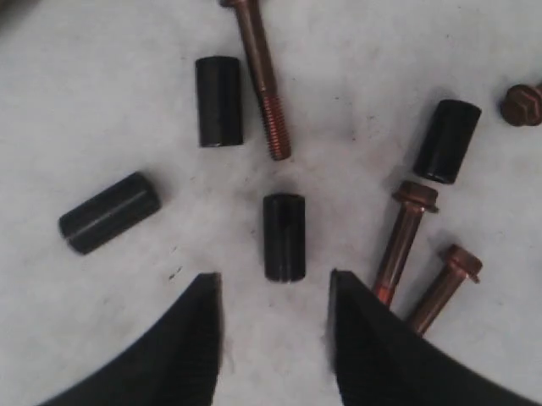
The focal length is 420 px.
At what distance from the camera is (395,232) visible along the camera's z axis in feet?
0.619

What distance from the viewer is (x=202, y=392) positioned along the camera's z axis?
0.090 metres

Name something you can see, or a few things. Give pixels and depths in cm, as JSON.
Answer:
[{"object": "black sleeve", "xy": [283, 236], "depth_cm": 17.1}]

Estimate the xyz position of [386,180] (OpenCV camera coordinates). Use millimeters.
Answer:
(53, -2, 193)

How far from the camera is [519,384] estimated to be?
8.59 inches

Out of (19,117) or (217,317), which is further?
(19,117)

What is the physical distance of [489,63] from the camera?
194 mm

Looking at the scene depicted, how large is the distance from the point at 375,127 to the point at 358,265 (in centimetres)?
6.4

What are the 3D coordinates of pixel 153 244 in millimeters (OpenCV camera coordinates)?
(-51, 25, 180)

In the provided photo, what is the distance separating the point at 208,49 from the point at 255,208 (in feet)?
0.231

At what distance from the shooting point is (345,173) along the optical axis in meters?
0.190

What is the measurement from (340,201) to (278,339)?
0.070 metres

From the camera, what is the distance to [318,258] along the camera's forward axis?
0.632ft

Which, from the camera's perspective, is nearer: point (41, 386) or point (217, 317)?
point (217, 317)

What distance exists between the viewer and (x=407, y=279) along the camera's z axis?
20.1 cm

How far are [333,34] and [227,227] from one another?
0.096 metres

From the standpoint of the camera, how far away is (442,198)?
0.198m

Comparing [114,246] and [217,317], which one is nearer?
[217,317]
